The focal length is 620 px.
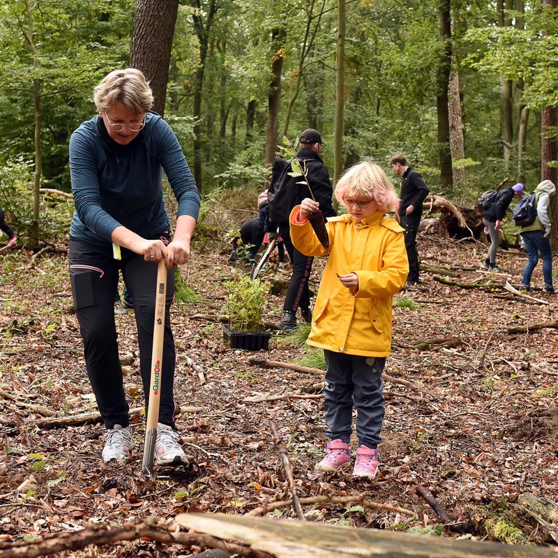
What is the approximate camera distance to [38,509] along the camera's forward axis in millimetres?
2988

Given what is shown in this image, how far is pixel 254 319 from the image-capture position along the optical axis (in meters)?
7.00

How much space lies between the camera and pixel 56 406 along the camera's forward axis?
4633mm

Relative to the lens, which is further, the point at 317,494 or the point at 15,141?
the point at 15,141

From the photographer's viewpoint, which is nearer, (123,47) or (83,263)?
(83,263)

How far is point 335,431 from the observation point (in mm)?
3877

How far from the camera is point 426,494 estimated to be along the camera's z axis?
3373 mm

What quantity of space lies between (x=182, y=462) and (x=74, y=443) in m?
0.96

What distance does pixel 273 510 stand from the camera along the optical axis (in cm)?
300

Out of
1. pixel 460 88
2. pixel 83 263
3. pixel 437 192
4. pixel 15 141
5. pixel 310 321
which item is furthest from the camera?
pixel 460 88

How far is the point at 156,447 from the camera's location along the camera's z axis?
3445 millimetres

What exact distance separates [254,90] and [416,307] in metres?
14.4

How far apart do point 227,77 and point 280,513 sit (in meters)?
29.5

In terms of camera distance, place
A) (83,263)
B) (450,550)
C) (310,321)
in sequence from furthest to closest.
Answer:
(310,321) > (83,263) > (450,550)

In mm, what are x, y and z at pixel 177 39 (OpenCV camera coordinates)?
(-3661, -8644, 22312)

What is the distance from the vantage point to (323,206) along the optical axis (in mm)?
7066

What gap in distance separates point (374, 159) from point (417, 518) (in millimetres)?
24008

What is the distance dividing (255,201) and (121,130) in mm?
13349

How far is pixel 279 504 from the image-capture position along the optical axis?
2.88m

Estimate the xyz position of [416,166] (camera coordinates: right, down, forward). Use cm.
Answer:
(538, -443, 2430)

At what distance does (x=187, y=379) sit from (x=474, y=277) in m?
8.70

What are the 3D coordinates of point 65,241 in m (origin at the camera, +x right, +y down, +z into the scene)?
(-4.37, -0.77, 12.70)

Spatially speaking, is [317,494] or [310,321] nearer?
[317,494]
